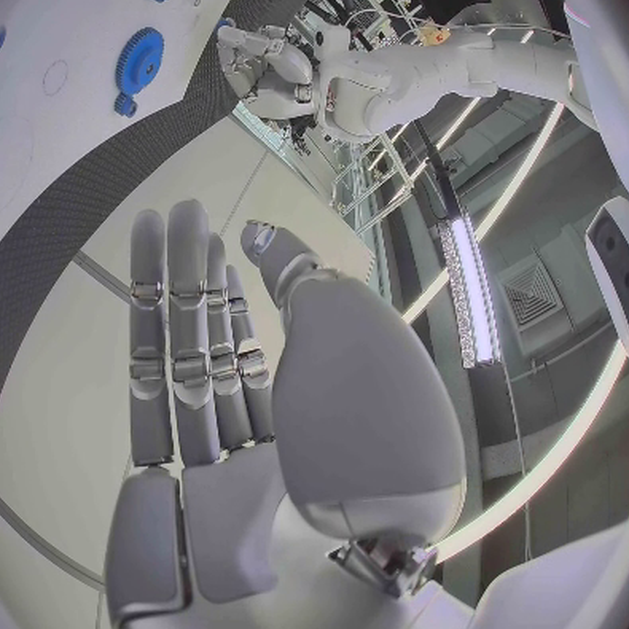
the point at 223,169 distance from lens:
1035 mm
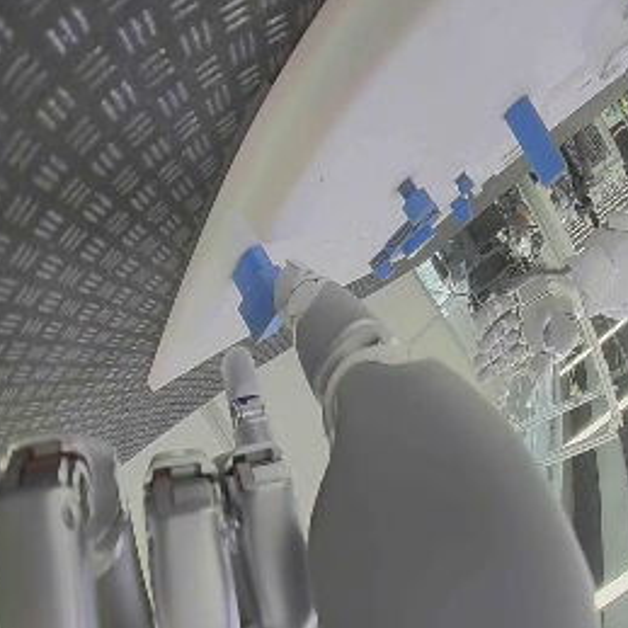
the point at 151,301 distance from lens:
110 mm
